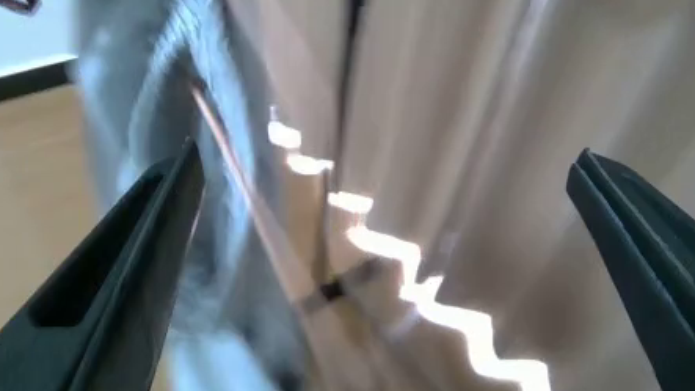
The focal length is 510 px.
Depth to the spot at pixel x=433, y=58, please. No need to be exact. 92 cm
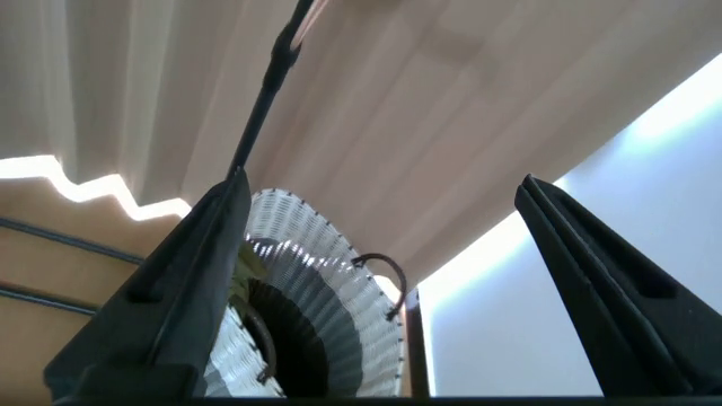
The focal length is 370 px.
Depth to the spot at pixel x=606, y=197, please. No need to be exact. 84 cm
